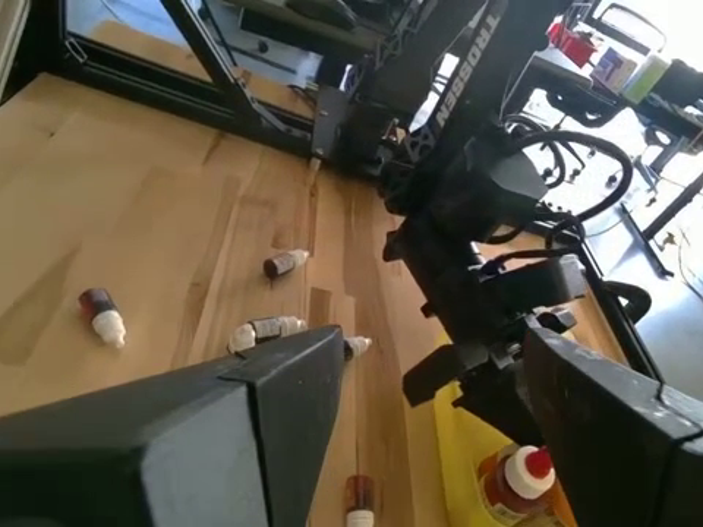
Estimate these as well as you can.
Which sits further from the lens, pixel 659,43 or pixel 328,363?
pixel 659,43

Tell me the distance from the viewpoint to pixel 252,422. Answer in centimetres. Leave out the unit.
6.4

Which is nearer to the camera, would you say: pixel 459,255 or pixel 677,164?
pixel 459,255

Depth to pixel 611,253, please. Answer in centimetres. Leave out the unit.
274.3

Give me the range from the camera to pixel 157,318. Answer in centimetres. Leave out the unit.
37.8

